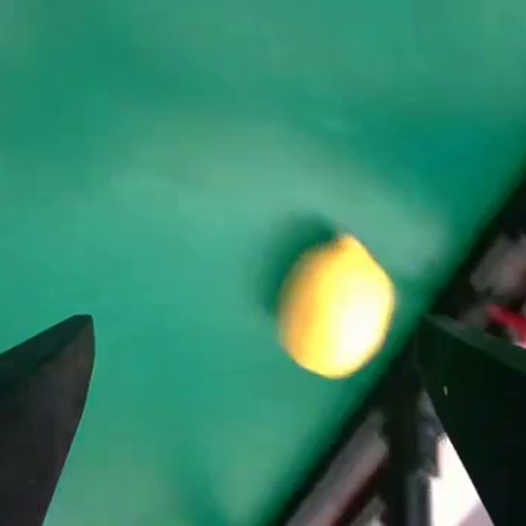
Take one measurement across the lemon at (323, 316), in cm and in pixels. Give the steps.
Actual span ~ 6.2 cm
Edges: (283, 350), (383, 268)
Span in the image = sqrt((383 - 283)**2 + (350 - 268)**2) = 129 px
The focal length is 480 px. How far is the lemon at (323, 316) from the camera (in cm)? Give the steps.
Depth = focal length * actual span / span in the image = 480 * 6.2 / 129 = 23.1 cm
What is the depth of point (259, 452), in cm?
31.5
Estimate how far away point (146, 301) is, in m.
0.248
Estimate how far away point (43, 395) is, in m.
0.081
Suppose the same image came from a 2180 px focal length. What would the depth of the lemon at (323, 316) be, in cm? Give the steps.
Depth = focal length * actual span / span in the image = 2180 * 6.2 / 129 = 104.8 cm
